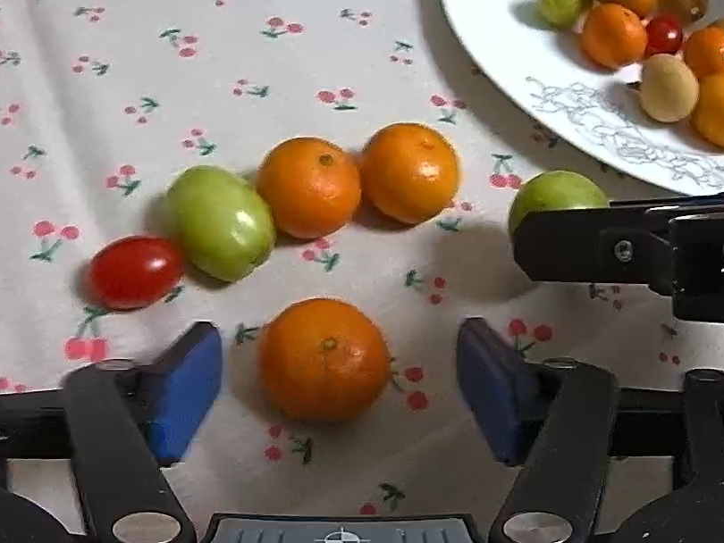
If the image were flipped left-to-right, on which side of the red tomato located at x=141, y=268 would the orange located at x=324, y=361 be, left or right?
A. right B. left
B
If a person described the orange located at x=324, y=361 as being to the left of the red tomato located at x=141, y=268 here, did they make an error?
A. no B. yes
B
